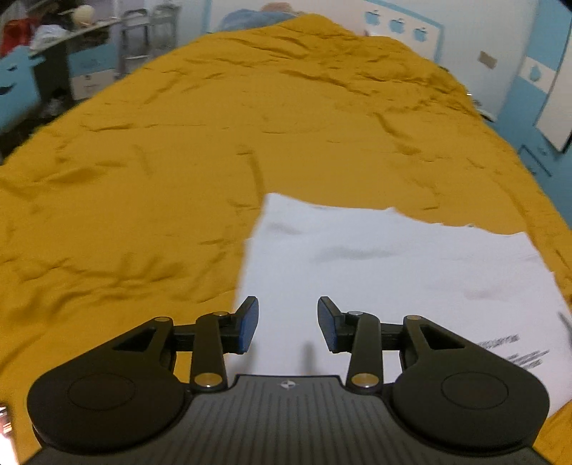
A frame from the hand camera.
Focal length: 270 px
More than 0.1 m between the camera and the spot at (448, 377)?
nope
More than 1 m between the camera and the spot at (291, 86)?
nope
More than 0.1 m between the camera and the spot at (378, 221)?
yep
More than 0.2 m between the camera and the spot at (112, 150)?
yep
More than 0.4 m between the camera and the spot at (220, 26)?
yep
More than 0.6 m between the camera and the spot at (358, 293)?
nope
